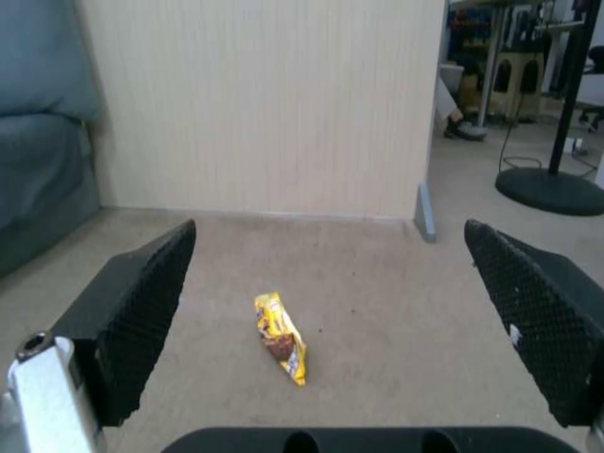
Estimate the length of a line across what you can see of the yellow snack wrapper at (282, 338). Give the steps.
True size ≈ 6.6 cm
Edges: (267, 347), (297, 331)
Size in pixels = √((297 - 267)² + (347 - 331)²) = 34 px
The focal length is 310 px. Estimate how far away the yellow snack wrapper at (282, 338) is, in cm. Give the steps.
Distance from the camera = focal length × true size / size in pixels = 310 × 6.6 / 34 = 60.2 cm
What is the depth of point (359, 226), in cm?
110.4
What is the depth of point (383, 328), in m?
0.694
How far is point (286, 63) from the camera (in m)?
1.002
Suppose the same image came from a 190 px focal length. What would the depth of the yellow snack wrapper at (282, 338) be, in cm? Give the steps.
Distance from the camera = focal length × true size / size in pixels = 190 × 6.6 / 34 = 36.9 cm
